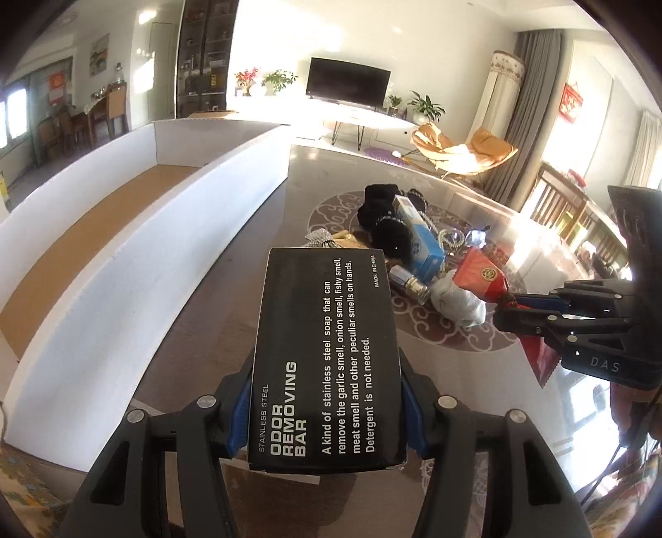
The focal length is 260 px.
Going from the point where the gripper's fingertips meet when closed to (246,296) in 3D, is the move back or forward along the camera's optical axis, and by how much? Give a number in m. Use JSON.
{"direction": "forward", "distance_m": 0.106}

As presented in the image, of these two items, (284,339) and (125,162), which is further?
(125,162)

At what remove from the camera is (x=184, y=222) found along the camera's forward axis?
0.588ft

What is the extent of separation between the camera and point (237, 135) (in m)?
0.377

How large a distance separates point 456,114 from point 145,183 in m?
3.227

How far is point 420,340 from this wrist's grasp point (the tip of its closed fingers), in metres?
0.140

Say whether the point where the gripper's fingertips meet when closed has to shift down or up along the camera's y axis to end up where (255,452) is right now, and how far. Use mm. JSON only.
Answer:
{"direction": "down", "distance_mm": 26}

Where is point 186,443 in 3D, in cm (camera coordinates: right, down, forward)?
(-4.0, 4.6, 5.6)

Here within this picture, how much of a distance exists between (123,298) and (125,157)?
0.376 meters

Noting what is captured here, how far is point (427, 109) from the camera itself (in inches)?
87.31

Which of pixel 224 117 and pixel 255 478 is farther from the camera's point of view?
pixel 224 117

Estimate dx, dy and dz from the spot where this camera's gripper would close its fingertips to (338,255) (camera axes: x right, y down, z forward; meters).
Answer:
(0.008, -0.051, 0.004)

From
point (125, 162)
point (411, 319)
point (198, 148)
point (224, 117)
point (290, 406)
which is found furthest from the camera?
point (224, 117)

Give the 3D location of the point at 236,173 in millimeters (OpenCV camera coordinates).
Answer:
(-92, -120, 238)

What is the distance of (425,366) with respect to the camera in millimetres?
214

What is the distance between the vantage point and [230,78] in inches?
85.22

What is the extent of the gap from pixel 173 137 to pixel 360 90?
278.2cm

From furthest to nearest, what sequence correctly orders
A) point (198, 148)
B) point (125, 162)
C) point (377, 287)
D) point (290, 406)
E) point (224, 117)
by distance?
point (224, 117) > point (198, 148) > point (125, 162) > point (377, 287) > point (290, 406)

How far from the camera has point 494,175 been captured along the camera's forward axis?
7.293ft

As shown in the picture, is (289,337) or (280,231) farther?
(280,231)

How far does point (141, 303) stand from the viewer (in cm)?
15.1

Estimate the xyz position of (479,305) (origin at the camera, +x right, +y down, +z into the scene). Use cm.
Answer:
(16.6, 1.9, 23.6)

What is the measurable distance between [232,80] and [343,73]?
4.435 ft

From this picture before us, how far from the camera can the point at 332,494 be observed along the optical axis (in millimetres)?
132

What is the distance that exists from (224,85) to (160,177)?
3.104 m

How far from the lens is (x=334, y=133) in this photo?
2490 mm

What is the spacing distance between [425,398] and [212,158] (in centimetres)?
49.8
